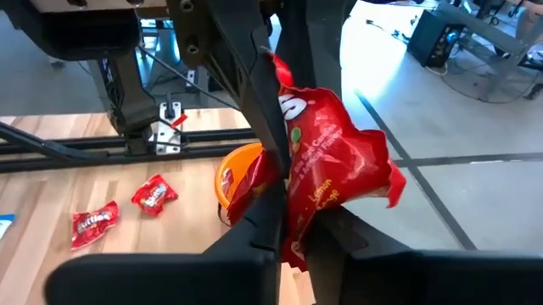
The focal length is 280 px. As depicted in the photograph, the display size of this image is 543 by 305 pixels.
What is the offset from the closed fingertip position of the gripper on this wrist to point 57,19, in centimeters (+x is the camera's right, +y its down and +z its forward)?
(-10.4, -7.6, 1.0)

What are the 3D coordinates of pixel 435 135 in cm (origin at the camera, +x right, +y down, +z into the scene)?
(135.4, -11.7, 224.2)

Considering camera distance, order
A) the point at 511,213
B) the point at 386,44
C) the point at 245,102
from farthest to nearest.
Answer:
the point at 386,44
the point at 511,213
the point at 245,102

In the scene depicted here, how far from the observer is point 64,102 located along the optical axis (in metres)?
2.011

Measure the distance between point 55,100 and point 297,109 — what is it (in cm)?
253.3

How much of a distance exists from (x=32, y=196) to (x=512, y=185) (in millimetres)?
2567

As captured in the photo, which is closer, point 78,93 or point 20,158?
point 20,158

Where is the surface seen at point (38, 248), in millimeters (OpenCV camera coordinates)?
(-383, 163, 451)

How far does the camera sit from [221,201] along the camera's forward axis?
399mm

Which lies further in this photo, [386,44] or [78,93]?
[386,44]

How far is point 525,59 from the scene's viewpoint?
9.740ft

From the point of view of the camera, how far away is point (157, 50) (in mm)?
2488

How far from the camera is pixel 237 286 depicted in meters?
0.034

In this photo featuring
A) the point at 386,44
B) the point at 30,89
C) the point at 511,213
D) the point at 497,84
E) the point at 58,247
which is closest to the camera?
the point at 58,247

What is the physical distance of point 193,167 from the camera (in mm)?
614

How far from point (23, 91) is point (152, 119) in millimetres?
2256

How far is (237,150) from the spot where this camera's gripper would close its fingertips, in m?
0.375

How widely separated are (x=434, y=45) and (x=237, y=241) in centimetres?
378.2

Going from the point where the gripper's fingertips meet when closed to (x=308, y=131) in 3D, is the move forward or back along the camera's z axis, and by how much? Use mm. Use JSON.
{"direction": "back", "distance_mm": 21}

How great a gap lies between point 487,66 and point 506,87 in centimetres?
55.1

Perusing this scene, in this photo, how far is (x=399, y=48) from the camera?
3.540 m

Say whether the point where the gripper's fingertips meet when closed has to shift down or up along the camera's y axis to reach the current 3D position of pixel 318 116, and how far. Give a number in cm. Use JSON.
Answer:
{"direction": "up", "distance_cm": 3.0}

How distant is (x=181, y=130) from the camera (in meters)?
0.693

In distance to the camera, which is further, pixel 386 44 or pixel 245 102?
pixel 386 44

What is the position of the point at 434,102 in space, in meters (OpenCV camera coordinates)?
(1.581, -0.455, 2.631)

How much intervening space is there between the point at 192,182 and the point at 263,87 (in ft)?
1.706

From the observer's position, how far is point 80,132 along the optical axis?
652 mm
